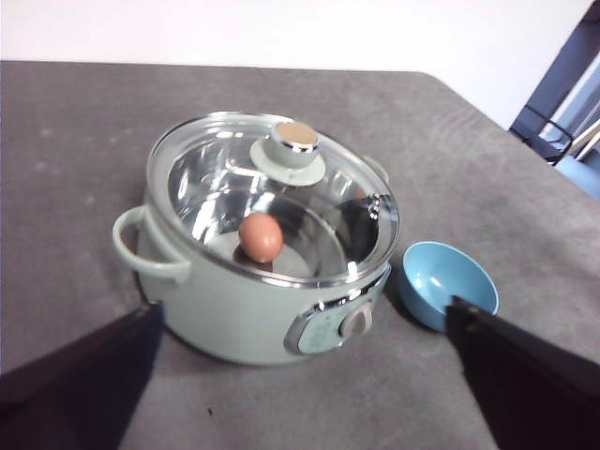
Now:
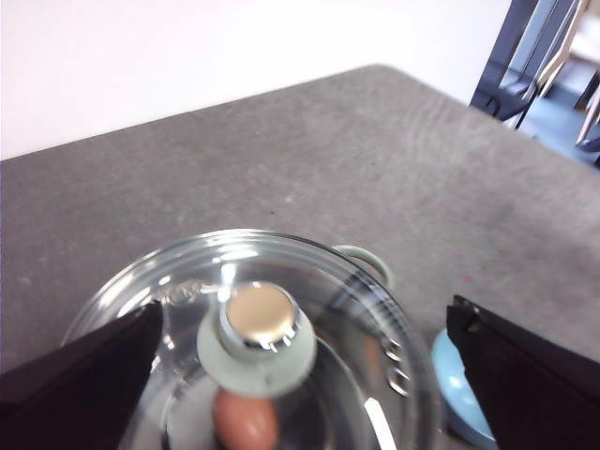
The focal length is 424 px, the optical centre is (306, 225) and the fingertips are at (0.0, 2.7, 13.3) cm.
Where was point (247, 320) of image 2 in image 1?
[287, 135]
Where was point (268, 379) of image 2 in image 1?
[291, 176]
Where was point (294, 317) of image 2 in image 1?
[316, 144]
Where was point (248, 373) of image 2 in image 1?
[280, 170]
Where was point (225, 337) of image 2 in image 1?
[271, 143]
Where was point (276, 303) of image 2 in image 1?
[307, 134]
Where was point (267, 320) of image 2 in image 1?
[299, 140]
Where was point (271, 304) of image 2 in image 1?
[304, 133]
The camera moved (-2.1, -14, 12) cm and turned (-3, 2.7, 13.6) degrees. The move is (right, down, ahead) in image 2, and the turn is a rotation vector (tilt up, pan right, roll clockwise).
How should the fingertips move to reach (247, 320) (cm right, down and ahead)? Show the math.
Same point in image 1: (287, 135)
Lens distortion: small
Corrected for the turn = (287, 135) rotated by (3, -2.7, -13.6) degrees = (243, 121)
Disparity in y = 121 - 320 = -199 px
Pixels from centre = 121 - 225 = -104 px
Depth = (focal length × move down - pixels from centre × move ahead) / disparity = (424 × (-14) - (-104) × 12) / (-199) = (-5936 - (-1248)) / (-199) = -4688 / (-199) = 23.6 cm
Right of the camera = (x - centre x) × depth / focal length = (247 - 306) × 23.6 / 424 = -3.3 cm
Down from the camera = (y - centre y) × depth / focal length = (320 - 225) × 23.6 / 424 = 5.3 cm
Offset = (right, down, depth) - fingertips = (-3.3, 5.3, 23.6) - (0.0, 2.7, 13.3) = (-3.3, 2.6, 10.3) cm
Between the fingers? no
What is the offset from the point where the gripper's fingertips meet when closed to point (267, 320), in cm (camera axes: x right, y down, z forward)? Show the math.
Same point in image 1: (299, 140)
Lens distortion: small
Corrected for the turn = (299, 140) rotated by (3, -2.7, -13.6) degrees = (256, 123)
Disparity in y = 123 - 320 = -197 px
Pixels from centre = 123 - 225 = -102 px
Depth = (focal length × move down - pixels from centre × move ahead) / disparity = (424 × (-14) - (-102) × 12) / (-197) = (-5936 - (-1224)) / (-197) = -4712 / (-197) = 23.9 cm
Right of the camera = (x - centre x) × depth / focal length = (267 - 306) × 23.9 / 424 = -2.2 cm
Down from the camera = (y - centre y) × depth / focal length = (320 - 225) × 23.9 / 424 = 5.4 cm
Offset = (right, down, depth) - fingertips = (-2.2, 5.4, 23.9) - (0.0, 2.7, 13.3) = (-2.2, 2.7, 10.6) cm
Between the fingers? no
